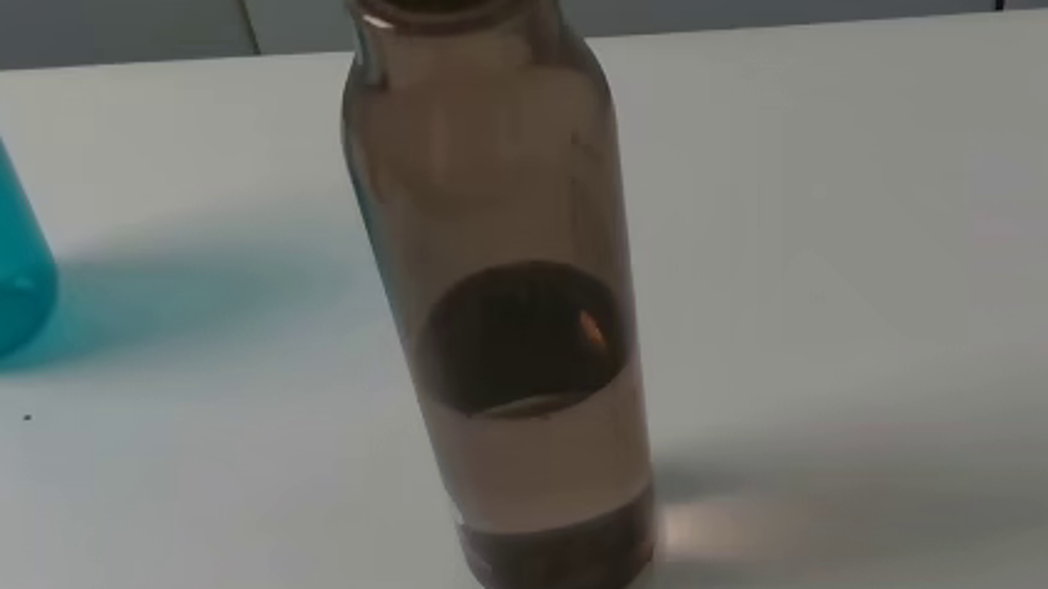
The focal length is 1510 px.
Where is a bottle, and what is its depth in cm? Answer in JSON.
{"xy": [478, 108], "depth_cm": 32.5}
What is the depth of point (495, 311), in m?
0.360
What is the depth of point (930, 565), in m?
0.457
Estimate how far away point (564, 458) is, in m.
0.402
